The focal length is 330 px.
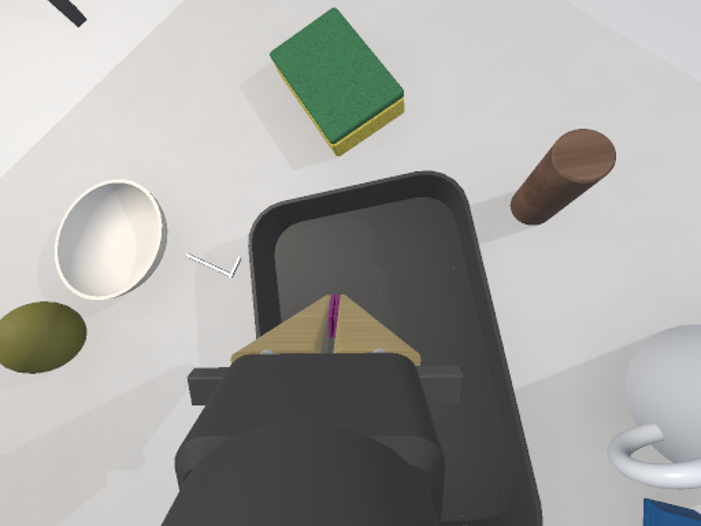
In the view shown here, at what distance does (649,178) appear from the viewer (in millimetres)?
232

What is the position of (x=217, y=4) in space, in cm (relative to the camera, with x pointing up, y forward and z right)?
(26.2, 33.4, -13.5)

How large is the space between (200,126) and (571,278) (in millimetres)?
336

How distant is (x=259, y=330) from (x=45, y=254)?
0.26 meters

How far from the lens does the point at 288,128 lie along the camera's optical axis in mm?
293

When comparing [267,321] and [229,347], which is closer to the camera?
[267,321]

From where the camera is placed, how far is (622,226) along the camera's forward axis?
23.0 centimetres

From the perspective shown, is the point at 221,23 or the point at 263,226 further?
the point at 221,23

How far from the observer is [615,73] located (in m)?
0.25

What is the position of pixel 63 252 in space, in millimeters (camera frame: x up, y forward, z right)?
(9, 284, -246)

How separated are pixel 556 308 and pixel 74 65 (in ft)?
5.66

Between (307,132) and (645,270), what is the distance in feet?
0.90

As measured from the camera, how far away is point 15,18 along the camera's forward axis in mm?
1341

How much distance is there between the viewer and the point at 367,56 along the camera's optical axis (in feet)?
0.86

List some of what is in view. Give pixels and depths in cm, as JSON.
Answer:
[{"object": "tray", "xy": [422, 299], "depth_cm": 24.3}, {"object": "ball", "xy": [40, 337], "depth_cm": 24.6}, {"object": "cylinder", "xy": [563, 176], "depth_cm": 17.0}, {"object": "sponge", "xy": [338, 81], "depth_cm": 26.2}, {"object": "bowl", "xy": [110, 240], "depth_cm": 30.1}, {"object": "hex key", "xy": [215, 267], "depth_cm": 27.8}]

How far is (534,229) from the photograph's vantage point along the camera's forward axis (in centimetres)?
24.0

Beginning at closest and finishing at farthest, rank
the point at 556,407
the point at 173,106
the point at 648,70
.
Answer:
the point at 556,407 → the point at 648,70 → the point at 173,106

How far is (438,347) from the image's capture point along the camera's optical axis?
9.25 inches
